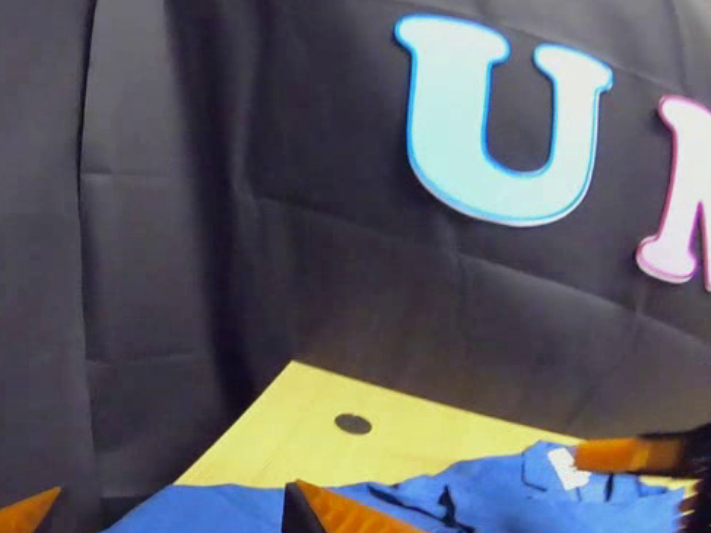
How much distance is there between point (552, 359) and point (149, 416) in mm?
775

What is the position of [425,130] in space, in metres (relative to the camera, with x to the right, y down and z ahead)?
(0.114, -0.217, 0.653)

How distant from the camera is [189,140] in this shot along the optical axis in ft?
2.401

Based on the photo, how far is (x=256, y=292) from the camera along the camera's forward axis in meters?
0.800

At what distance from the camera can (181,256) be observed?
2.551 ft

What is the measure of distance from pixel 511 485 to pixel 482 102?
0.594 metres

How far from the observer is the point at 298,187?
2.367 ft

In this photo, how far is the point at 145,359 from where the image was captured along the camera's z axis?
0.795m

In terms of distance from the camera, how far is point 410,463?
23.37 inches

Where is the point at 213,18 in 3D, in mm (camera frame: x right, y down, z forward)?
(-193, -482, 667)

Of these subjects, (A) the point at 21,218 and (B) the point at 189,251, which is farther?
(B) the point at 189,251

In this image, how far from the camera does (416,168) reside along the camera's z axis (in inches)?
26.28

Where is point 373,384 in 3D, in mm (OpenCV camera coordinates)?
(40, 230, 804)

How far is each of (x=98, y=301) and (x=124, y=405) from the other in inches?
10.21

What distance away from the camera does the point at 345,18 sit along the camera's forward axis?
631mm

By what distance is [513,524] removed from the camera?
1.656ft

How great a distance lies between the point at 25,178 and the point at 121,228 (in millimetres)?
201

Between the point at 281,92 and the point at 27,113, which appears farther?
the point at 281,92

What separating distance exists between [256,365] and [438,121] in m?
0.576

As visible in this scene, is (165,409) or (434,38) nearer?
(434,38)

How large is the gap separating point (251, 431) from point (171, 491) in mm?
183
